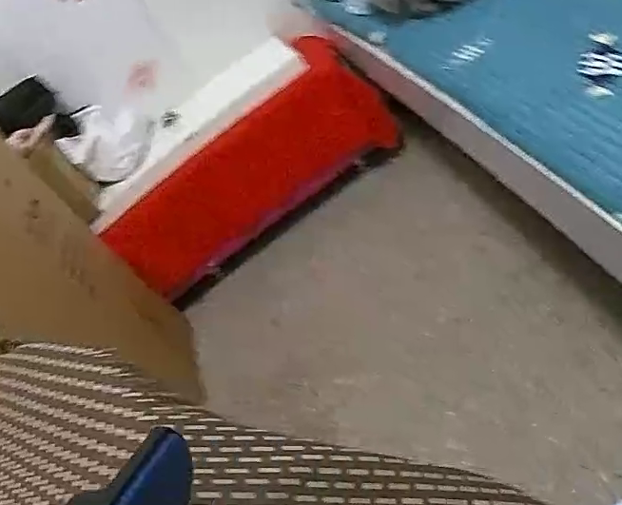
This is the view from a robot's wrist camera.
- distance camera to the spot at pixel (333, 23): 1.40 meters
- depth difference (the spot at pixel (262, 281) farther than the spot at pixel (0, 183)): 0.45 meters
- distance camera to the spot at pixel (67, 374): 0.38 meters
